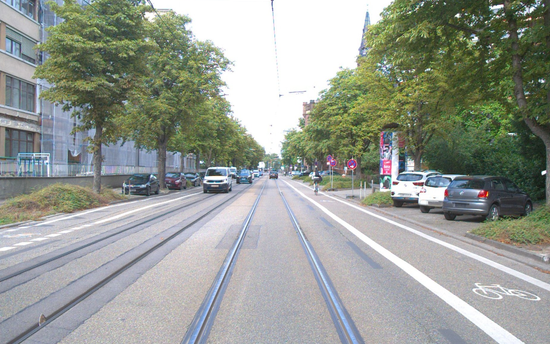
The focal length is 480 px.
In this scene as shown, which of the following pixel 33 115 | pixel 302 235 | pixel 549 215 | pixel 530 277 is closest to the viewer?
pixel 530 277

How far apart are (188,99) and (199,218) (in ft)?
68.9

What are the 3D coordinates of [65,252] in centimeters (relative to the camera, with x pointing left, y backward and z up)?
(396, -909, -144)

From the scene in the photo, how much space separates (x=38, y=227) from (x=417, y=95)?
17.4 m

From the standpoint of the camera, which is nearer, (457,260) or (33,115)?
(457,260)

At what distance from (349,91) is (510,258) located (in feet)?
113

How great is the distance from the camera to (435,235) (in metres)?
12.5

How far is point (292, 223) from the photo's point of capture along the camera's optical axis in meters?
14.4

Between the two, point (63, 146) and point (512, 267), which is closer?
point (512, 267)

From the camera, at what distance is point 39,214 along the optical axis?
1700 cm

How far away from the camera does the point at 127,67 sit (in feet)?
79.2

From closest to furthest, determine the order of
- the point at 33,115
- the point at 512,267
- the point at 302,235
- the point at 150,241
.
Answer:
the point at 512,267, the point at 150,241, the point at 302,235, the point at 33,115

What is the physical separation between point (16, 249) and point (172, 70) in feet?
86.6

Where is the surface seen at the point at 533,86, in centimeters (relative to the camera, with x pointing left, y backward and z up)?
(-923, -1713, 290)

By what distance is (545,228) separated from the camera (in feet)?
36.5

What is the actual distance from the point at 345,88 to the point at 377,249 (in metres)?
35.8

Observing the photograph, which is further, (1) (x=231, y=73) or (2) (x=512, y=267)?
(1) (x=231, y=73)

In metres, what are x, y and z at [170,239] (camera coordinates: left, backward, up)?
(2.38, -10.89, -1.45)

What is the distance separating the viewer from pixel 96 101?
26.4 metres

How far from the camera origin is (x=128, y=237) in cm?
1103

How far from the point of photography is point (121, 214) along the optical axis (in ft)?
56.1

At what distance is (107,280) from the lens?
263 inches

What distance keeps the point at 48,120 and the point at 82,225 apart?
3506 cm
